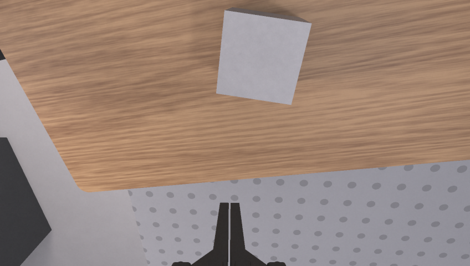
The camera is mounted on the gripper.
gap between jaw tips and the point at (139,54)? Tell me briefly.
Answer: 16cm away.
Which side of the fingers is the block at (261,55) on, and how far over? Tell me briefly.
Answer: About 2cm to the right.
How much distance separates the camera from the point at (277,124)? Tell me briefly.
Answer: Approximately 25cm.
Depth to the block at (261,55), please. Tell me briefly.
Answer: 17cm.
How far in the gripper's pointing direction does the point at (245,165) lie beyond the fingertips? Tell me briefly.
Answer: About 11cm.
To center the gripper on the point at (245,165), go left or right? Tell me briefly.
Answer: Right for the point at (245,165).
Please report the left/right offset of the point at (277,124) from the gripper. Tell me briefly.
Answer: For the point at (277,124): 5cm to the right.
